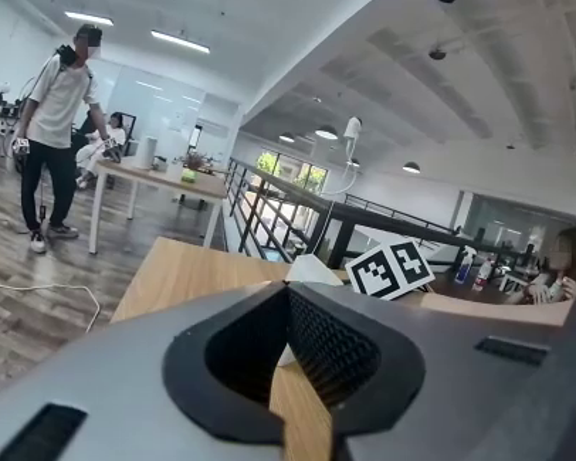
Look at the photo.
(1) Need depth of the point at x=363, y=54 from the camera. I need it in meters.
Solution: 2.79 m
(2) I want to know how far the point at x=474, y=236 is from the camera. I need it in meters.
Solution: 4.51 m
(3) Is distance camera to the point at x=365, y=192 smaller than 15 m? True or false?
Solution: true
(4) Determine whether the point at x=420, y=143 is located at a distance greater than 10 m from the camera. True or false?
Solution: false
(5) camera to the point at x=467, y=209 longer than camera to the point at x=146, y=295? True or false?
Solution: true
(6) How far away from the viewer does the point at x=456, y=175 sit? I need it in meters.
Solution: 4.47 m
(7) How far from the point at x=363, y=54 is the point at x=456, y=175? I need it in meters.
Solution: 3.79 m
